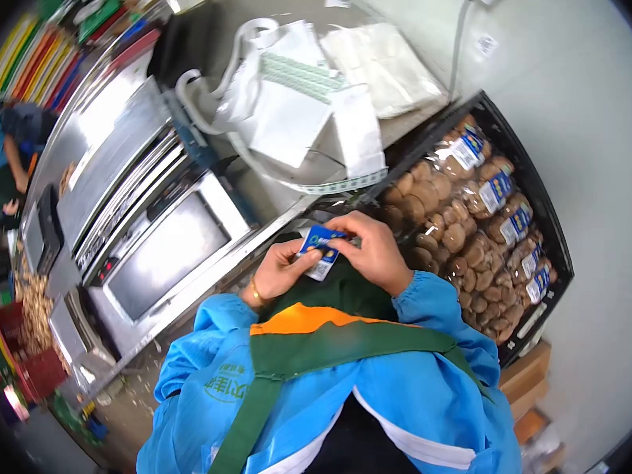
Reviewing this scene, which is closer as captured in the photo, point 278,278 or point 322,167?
point 278,278

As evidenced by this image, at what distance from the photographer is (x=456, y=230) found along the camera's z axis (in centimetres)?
41.9

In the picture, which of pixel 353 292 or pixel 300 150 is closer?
pixel 353 292

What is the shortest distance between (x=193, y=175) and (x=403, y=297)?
432mm

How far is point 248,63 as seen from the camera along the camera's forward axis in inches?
19.17

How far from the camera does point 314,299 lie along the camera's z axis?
36.8cm

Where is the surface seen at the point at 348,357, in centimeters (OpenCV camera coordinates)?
(2.7, 10.1, 18.4)

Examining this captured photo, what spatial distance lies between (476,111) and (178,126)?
25.35 inches

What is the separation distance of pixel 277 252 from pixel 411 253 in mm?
275

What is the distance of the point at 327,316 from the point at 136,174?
0.465m

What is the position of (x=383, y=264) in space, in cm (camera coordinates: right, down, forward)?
(8.8, 3.6, 30.8)

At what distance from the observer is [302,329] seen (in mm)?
226

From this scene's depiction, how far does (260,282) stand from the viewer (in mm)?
353

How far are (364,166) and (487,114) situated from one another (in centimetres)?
31.6

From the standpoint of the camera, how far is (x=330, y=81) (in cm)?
50.8

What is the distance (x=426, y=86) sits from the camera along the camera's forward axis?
45.4cm

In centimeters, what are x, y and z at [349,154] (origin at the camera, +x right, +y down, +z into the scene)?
(6.8, -17.2, 48.2)

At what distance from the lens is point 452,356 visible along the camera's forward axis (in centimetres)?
19.8

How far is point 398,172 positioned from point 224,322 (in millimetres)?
376

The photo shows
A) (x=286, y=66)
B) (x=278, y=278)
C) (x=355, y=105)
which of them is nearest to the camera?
(x=278, y=278)

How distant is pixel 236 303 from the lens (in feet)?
1.106

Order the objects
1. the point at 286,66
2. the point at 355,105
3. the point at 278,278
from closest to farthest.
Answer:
the point at 278,278 → the point at 355,105 → the point at 286,66
